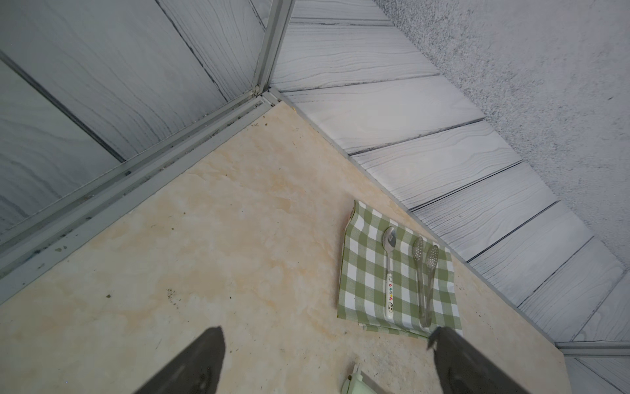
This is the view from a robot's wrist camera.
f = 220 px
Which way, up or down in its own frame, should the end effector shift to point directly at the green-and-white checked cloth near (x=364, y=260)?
down
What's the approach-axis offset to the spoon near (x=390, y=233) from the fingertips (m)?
0.353
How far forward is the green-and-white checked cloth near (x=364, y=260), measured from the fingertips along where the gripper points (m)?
0.283
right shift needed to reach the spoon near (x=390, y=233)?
yes
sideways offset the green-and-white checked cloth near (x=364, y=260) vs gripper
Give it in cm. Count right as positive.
8.2
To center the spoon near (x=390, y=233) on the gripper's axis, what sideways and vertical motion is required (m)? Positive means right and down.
0.152, 0.179
